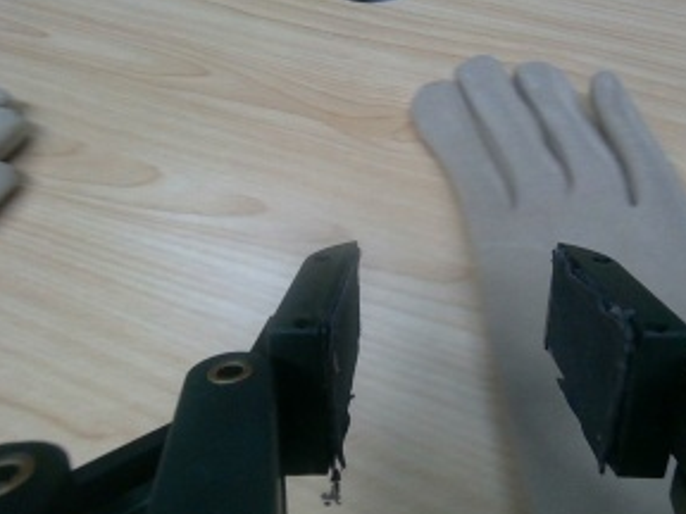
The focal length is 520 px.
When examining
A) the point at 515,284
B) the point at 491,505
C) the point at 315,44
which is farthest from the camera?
the point at 315,44

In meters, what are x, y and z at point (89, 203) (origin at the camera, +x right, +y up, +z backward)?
(-0.100, 0.021, -0.220)

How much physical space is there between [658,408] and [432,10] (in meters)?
0.250

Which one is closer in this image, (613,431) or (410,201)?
(613,431)

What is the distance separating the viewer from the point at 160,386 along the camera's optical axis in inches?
6.77

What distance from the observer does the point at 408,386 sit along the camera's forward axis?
0.160 metres

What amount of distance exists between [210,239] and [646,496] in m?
0.163

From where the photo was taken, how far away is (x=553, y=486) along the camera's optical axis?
5.34 inches

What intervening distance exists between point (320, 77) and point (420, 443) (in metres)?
0.174

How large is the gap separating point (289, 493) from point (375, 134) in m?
0.144

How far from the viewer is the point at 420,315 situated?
173mm

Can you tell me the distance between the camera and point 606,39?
241 millimetres

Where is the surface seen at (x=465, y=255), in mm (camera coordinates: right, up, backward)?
(45, 0, -184)

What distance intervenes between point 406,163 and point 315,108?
53mm

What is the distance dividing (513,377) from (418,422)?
32mm

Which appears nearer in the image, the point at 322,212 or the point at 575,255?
the point at 575,255

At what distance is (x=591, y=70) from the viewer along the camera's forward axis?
0.756ft

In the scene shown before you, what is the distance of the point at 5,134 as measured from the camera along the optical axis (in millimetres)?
232

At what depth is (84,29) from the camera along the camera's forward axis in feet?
0.946

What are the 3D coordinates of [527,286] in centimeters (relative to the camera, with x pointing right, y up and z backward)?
(6.2, -1.0, -16.6)

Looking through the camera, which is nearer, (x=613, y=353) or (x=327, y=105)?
(x=613, y=353)

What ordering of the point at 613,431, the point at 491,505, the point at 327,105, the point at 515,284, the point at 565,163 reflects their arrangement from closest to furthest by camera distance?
the point at 613,431 < the point at 491,505 < the point at 515,284 < the point at 565,163 < the point at 327,105

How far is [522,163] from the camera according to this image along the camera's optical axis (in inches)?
7.31
